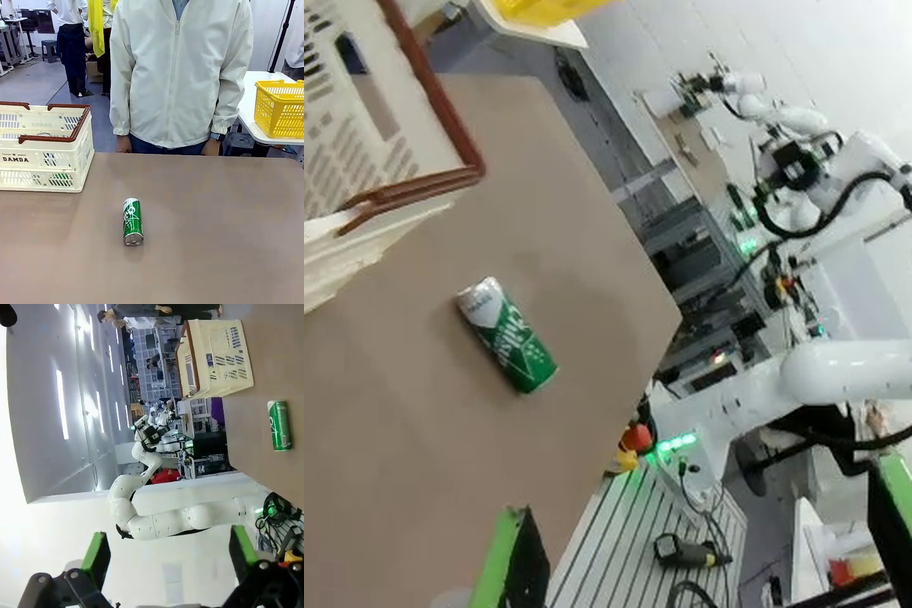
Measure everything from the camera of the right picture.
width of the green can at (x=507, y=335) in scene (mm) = 53
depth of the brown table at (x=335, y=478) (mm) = 417
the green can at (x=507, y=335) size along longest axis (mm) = 135
